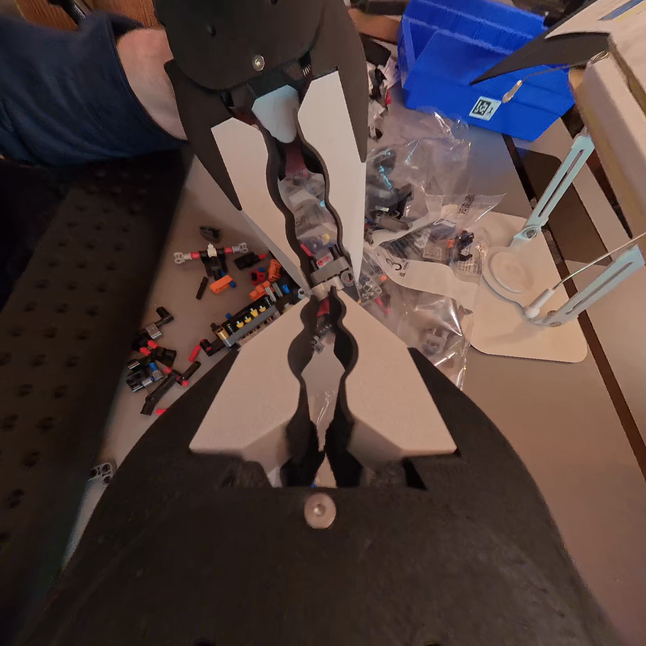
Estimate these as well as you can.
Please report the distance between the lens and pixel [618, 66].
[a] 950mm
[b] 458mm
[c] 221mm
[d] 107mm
c
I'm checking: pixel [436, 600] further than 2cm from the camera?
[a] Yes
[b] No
a
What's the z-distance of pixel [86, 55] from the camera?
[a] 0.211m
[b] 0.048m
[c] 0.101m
a
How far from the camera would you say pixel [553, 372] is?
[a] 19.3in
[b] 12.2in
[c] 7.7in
b
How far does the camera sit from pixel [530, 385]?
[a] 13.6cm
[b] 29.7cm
b
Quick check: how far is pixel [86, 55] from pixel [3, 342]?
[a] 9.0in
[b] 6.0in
a
